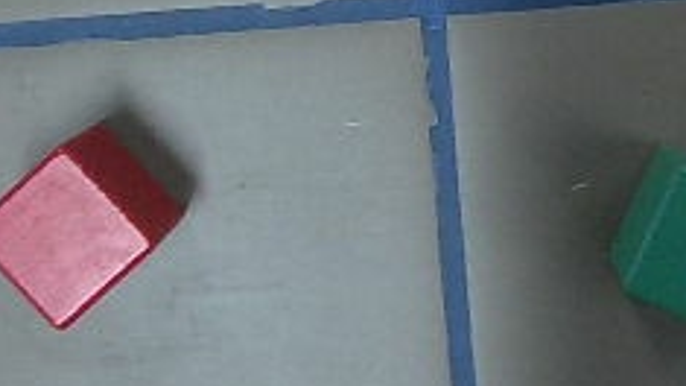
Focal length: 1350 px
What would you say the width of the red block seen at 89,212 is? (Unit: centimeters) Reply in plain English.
The real width of the red block seen at 89,212 is roughly 6 cm.
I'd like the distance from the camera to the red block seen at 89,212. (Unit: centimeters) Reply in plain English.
The distance from the camera to the red block seen at 89,212 comes out to 47 cm.
